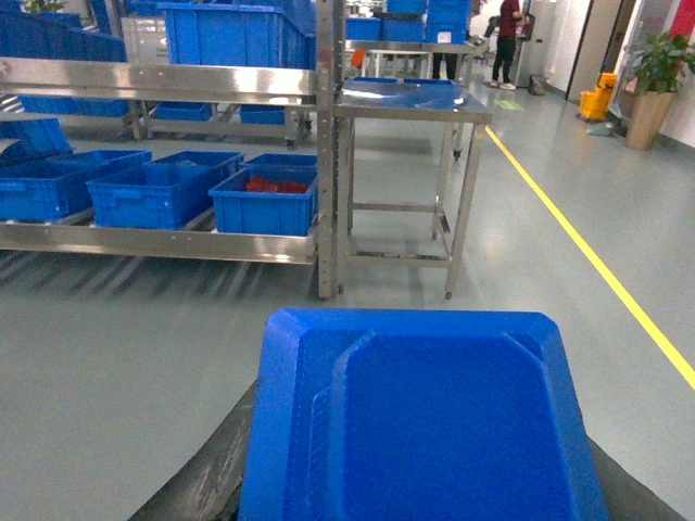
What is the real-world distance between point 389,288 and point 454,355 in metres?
1.945

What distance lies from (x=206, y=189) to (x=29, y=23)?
2.565 ft

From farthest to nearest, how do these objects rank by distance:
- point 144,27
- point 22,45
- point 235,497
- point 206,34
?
point 144,27, point 22,45, point 206,34, point 235,497

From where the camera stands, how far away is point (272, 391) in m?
0.065

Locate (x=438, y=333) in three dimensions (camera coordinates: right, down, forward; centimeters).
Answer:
(1.2, 0.9, 6.6)

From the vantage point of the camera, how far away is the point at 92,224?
1.681m

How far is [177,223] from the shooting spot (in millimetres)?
1634

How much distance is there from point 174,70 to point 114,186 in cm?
52.4

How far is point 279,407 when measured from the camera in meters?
0.064

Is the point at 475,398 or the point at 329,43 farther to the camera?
the point at 329,43

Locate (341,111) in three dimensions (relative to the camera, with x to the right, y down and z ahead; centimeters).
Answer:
(-5.7, -55.4, 151.3)

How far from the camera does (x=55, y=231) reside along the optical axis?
1.583 m

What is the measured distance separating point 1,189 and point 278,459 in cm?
205.0

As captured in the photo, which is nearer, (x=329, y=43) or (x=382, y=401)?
(x=382, y=401)

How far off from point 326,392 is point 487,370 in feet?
0.079

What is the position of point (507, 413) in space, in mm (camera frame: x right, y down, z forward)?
(22, 21, 64)

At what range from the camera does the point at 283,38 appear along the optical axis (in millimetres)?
1310

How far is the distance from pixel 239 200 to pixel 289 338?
5.103ft

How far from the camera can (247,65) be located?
1.280 m

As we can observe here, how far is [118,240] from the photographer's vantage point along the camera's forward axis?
5.221 ft

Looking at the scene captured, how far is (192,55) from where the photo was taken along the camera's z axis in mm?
1274

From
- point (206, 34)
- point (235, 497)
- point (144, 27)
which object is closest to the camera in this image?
point (235, 497)

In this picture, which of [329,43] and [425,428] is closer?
[425,428]
